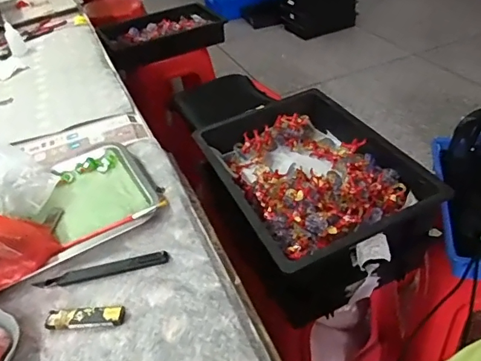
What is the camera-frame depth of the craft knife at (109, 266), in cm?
52.3
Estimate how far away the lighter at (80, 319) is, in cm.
47.3
